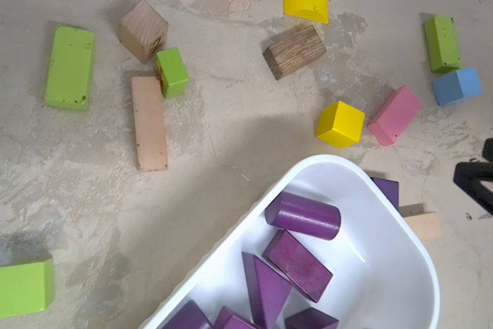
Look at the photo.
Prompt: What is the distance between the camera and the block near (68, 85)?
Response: About 9.6 inches.

